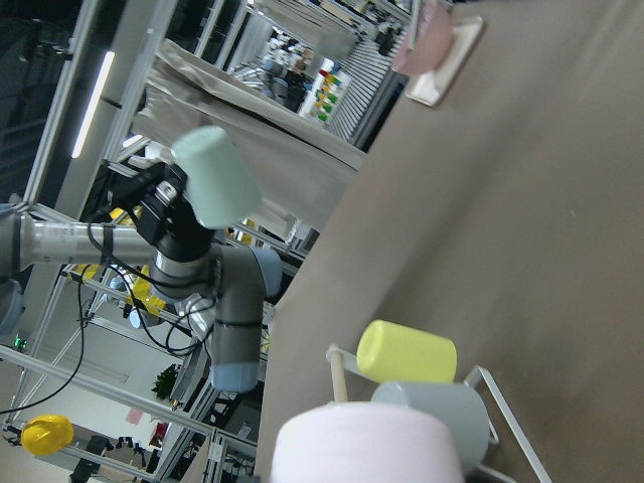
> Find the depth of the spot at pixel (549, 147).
63.4 centimetres.
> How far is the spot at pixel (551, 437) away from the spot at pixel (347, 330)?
60.0 centimetres.
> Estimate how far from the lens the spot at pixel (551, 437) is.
42.5 centimetres.
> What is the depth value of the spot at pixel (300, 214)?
224.6 centimetres.
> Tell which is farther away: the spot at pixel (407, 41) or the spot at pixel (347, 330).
The spot at pixel (407, 41).
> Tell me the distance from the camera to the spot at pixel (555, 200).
57.1 centimetres.
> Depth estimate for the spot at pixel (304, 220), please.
226.0 centimetres.
